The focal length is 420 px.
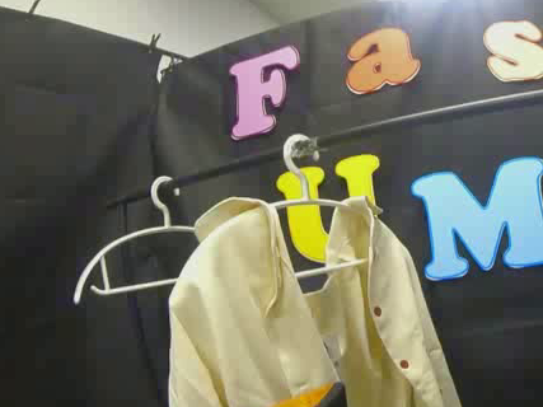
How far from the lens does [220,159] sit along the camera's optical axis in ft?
4.61

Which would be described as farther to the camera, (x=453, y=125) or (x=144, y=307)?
(x=144, y=307)

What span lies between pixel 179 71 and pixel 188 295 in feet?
4.35

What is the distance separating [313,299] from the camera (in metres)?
0.53

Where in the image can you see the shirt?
[265, 346]

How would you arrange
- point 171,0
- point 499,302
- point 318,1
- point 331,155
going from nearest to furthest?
point 499,302 < point 331,155 < point 171,0 < point 318,1

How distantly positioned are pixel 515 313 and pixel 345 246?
59.4 centimetres

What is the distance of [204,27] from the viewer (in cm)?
259.1

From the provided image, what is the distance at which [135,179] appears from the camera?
4.731ft

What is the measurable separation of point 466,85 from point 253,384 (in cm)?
99.7

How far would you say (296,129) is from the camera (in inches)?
48.76

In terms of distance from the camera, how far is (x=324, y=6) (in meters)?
3.15

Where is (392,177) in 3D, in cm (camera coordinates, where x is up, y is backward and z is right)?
(8.0, -105.0, 32.1)

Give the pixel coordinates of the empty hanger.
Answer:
(137,257)

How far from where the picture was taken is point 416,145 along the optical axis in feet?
3.37

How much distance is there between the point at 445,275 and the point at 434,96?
1.844ft

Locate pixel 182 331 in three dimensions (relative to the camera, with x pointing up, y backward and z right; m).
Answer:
(-0.137, -0.386, -0.099)

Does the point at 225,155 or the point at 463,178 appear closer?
the point at 463,178

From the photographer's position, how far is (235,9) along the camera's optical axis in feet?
9.40
